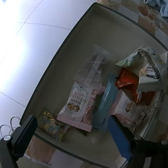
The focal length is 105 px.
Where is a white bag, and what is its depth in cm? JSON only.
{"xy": [147, 68], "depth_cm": 13.0}
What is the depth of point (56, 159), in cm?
17.5
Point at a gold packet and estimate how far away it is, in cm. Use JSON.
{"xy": [52, 126], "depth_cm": 17.9}
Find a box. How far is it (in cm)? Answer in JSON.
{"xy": [117, 29], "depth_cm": 19.7}
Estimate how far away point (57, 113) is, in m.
0.183
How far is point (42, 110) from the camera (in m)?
0.184
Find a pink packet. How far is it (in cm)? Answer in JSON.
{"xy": [80, 105], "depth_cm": 16.5}
